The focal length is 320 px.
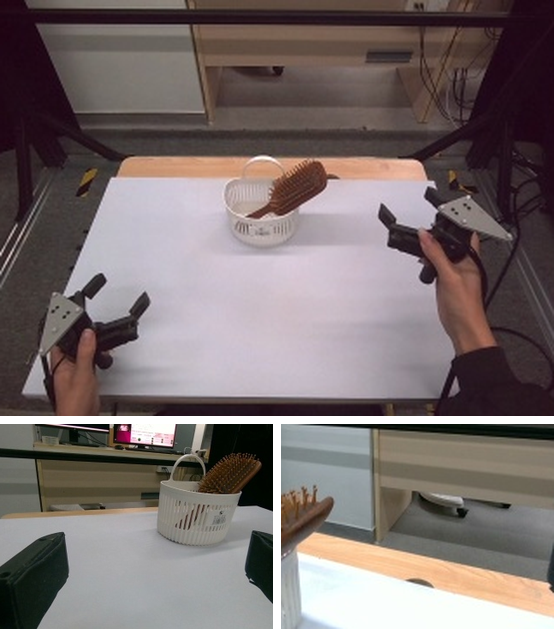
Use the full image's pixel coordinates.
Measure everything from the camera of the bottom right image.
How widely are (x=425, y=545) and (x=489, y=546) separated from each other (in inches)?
12.86

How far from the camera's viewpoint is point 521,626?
36.8cm

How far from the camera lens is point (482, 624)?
1.206 ft

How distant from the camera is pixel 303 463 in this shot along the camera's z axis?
1587 mm

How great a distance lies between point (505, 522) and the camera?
1965 millimetres

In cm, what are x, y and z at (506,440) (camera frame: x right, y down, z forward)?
(35.2, -34.5, 129.9)

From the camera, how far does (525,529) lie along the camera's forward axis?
1.893 meters

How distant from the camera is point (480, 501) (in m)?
2.200

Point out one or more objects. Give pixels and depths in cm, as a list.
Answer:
- wooden desk [531, 452]: 129.4 cm

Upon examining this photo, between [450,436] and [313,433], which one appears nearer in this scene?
[450,436]

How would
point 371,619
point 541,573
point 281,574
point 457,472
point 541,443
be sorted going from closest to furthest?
point 281,574
point 371,619
point 541,443
point 457,472
point 541,573

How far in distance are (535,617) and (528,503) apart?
1.089 m

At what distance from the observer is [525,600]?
17.32 inches

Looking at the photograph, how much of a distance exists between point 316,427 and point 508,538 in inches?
45.85

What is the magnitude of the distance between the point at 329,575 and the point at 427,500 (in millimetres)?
1783

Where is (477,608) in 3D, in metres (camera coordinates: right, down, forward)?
(0.068, 0.094, 0.391)

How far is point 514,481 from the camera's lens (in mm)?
1370

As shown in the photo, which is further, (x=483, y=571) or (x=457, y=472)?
(x=457, y=472)
